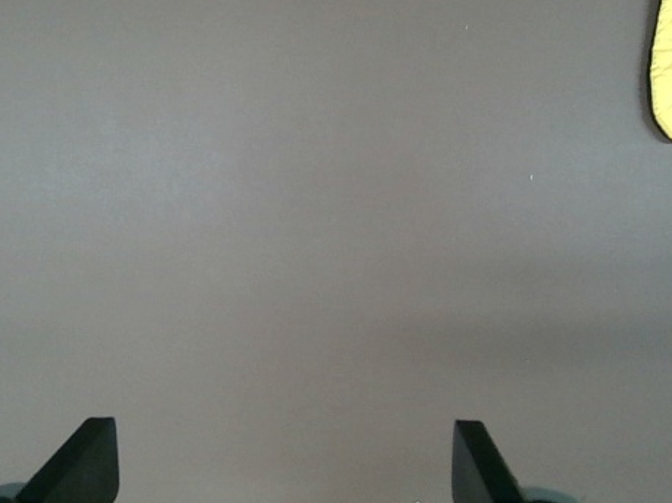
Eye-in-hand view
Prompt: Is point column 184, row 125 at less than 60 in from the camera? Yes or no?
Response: yes

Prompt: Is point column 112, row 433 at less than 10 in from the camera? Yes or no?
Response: yes

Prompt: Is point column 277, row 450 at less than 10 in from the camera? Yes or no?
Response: no

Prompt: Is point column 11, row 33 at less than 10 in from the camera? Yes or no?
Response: no

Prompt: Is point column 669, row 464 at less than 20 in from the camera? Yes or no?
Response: no

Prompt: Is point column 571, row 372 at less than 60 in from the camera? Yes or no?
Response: yes

